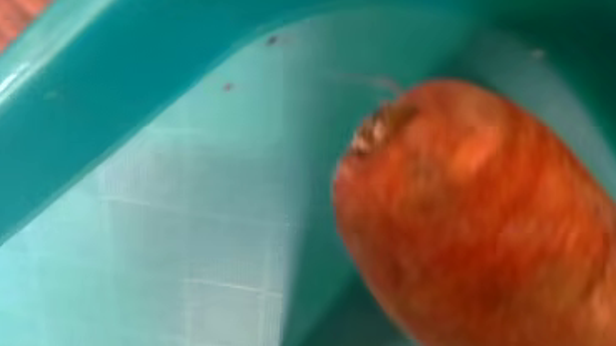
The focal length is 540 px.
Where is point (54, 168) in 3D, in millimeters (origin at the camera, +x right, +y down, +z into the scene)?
(-36, 0, 85)

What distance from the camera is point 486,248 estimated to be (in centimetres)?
6.1

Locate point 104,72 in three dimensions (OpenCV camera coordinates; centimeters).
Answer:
(-2.5, -1.2, 7.3)

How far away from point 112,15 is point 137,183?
29mm

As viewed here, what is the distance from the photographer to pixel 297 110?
0.258 feet

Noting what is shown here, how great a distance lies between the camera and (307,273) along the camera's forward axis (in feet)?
0.287

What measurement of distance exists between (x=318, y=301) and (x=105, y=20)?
2.00 inches

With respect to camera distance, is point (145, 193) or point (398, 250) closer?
point (398, 250)

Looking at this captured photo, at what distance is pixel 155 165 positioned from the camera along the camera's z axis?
85 mm

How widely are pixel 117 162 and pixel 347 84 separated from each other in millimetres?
37

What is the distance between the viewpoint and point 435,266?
0.208ft

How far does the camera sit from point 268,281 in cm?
8.9

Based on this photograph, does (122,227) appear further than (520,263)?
Yes

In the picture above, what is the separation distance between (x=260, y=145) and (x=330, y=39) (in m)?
0.018

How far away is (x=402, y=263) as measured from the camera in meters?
0.065

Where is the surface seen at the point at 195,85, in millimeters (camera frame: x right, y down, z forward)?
(-15, -12, 80)

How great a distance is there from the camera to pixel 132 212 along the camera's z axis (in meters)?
0.089

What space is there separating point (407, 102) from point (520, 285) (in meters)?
0.027

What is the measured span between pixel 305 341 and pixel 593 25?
0.216 feet

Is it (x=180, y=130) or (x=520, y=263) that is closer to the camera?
(x=520, y=263)

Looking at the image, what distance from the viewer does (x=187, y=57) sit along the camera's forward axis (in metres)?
0.076
